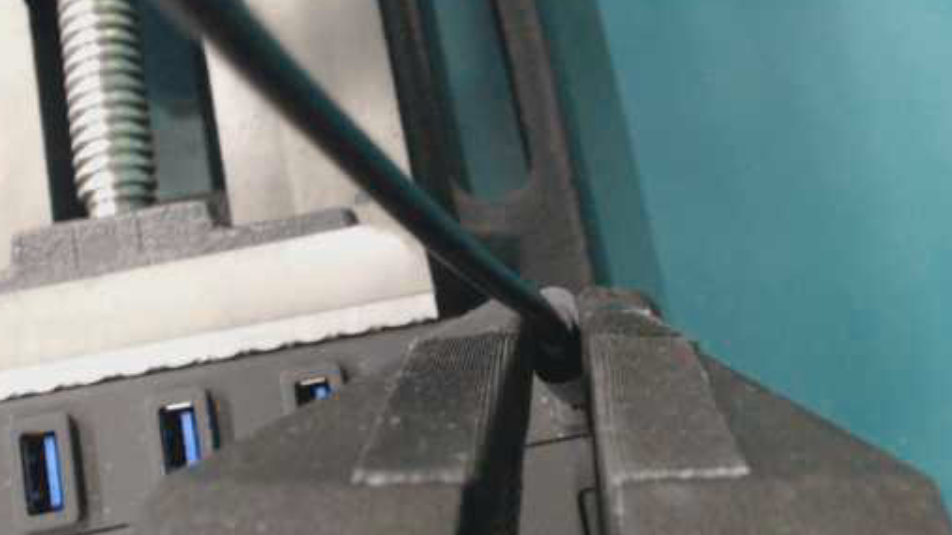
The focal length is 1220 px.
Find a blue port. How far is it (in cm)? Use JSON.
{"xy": [40, 447], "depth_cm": 19.1}
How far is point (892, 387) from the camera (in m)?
0.258
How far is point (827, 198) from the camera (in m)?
0.266
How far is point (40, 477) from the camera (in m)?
0.190
